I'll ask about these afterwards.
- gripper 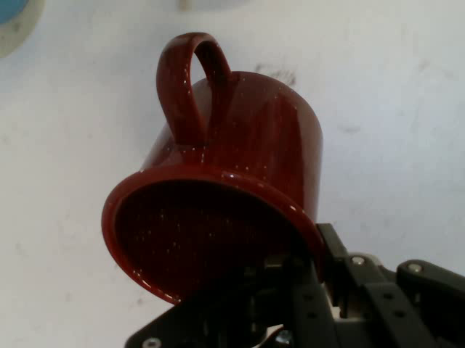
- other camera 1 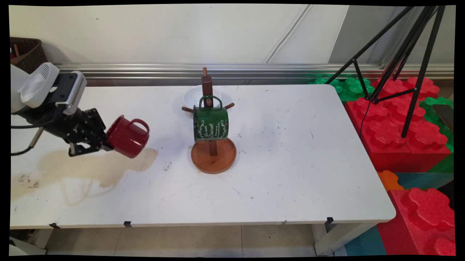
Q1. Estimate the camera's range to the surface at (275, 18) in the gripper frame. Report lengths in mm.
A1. From the lens, the surface at (275, 18) in the gripper frame is about 359 mm away.

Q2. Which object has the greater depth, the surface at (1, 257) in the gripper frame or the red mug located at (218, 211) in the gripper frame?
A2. Of the surface at (1, 257) in the gripper frame and the red mug located at (218, 211) in the gripper frame, the one sitting further away is the surface at (1, 257) in the gripper frame.

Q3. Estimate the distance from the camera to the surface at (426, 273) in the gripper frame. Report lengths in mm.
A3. Measured from the camera, the surface at (426, 273) in the gripper frame is 134 mm away.

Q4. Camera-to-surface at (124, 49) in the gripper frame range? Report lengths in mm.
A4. The surface at (124, 49) in the gripper frame is at a depth of 382 mm.

